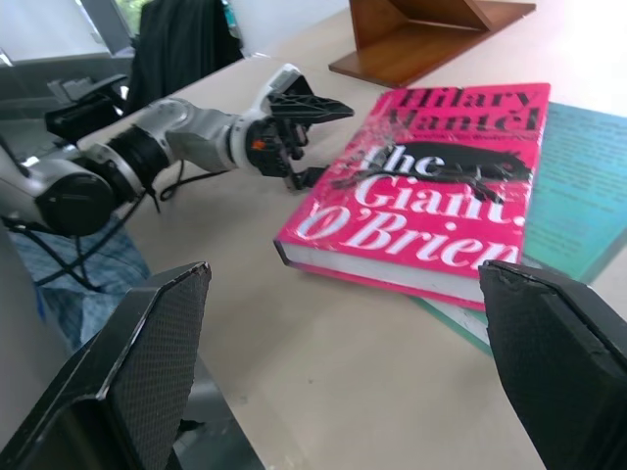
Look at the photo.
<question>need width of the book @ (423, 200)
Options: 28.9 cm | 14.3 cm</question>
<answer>14.3 cm</answer>
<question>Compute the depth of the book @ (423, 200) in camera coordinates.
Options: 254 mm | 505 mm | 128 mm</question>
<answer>254 mm</answer>
